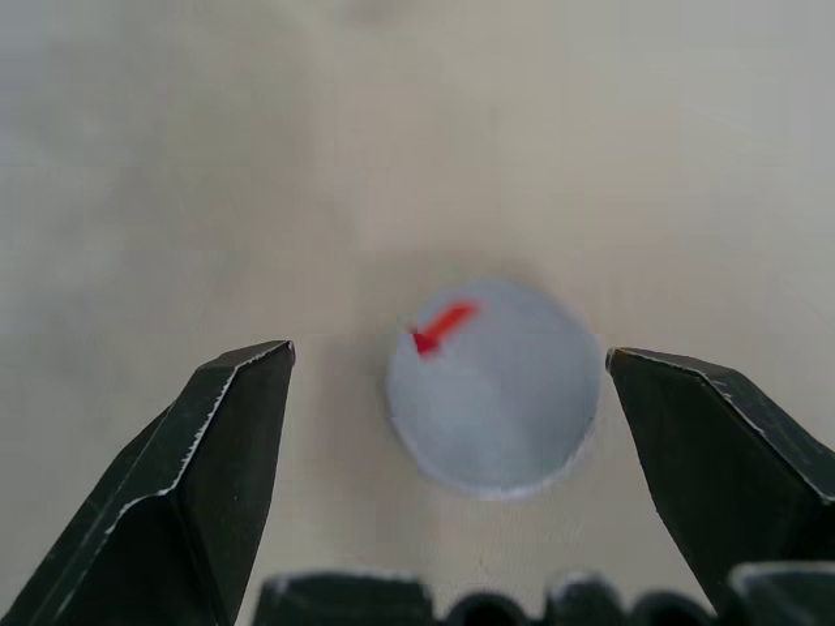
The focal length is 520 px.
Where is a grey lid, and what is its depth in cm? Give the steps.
Pixel: (496, 406)
Edges: (396, 348), (593, 427)
Size in pixels = √((593 - 396)² + (427 - 348)²) = 212 px
True size ≈ 4.7 cm
Depth = focal length × true size / size in pixels = 520 × 4.7 / 212 = 11.5 cm
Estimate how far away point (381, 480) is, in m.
0.11
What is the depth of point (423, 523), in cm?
10.6
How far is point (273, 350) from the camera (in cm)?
8.8
